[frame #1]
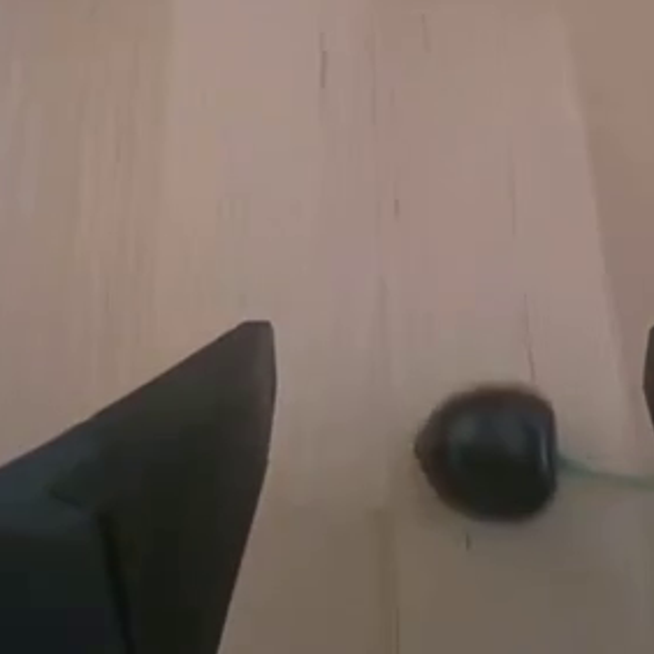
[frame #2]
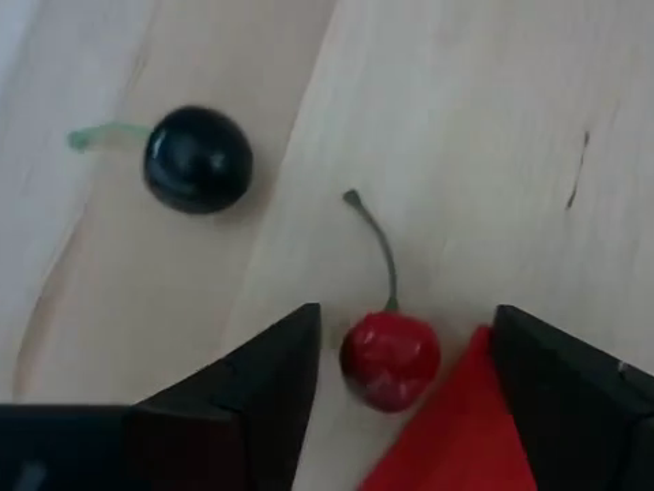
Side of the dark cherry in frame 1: right.
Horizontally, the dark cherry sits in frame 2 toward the left.
